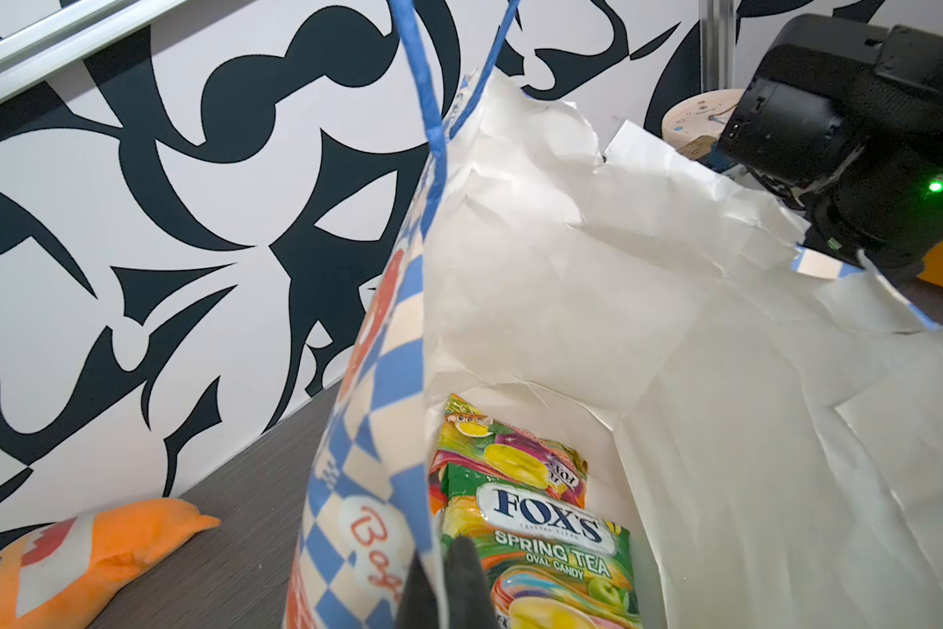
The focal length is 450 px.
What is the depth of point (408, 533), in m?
0.08
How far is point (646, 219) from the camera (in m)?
0.22
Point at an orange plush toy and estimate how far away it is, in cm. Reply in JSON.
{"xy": [39, 591], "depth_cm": 39.6}
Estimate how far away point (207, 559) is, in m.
0.45
